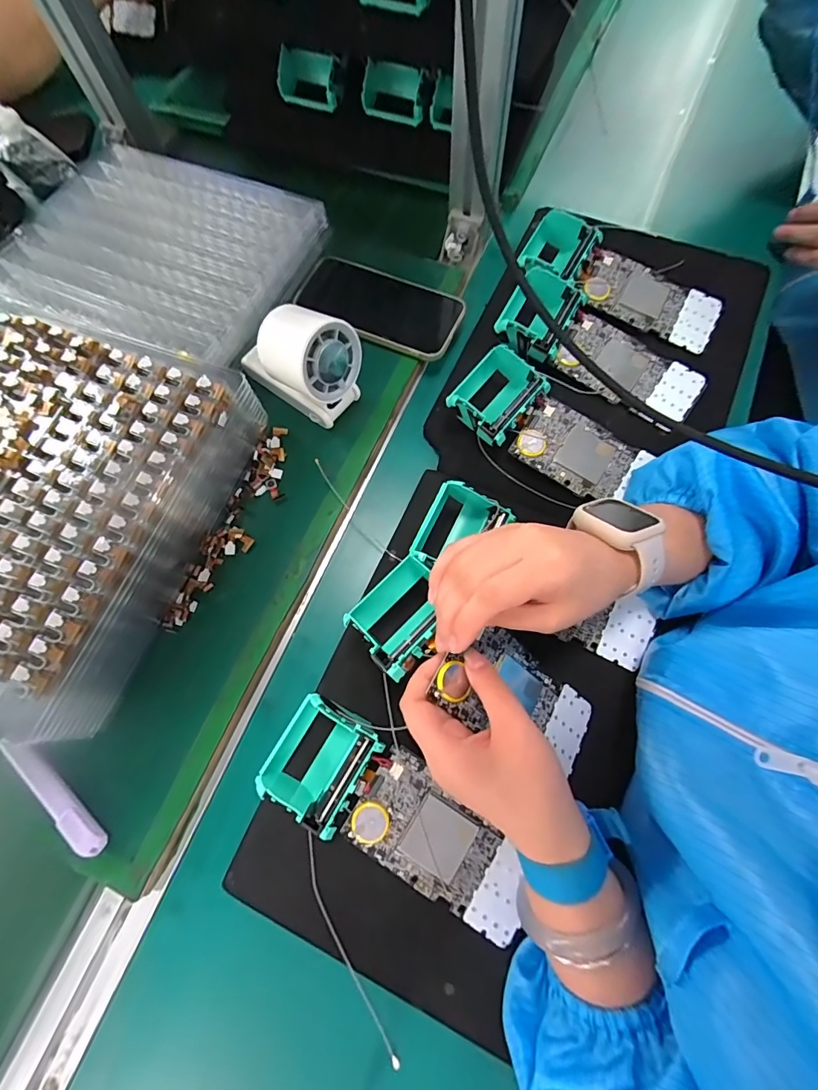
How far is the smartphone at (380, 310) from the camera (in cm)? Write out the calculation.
Edges: (307, 279), (454, 335)
True size parallel to the image plane ≈ 15.5 cm
Size in pixels = √((454 − 307)² + (335 − 279)²) = 157 px
Focal length ≈ 440 px
Distance = focal length × true size / size in pixels = 440 × 15.5 / 157 = 43.4 cm
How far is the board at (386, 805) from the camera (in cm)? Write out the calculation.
Edges: (260, 769), (518, 927)
True size parallel to the image plane ≈ 20.2 cm
Size in pixels = √((518 − 260)² + (927 − 769)²) = 303 px
Distance = focal length × true size / size in pixels = 440 × 20.2 / 303 = 29.3 cm
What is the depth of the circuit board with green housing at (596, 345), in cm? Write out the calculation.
Edges: (510, 297), (692, 406)
True size parallel to the image plane ≈ 19.0 cm
Size in pixels = √((692 − 510)² + (406 − 297)²) = 212 px
Distance = focal length × true size / size in pixels = 440 × 19.0 / 212 = 39.4 cm
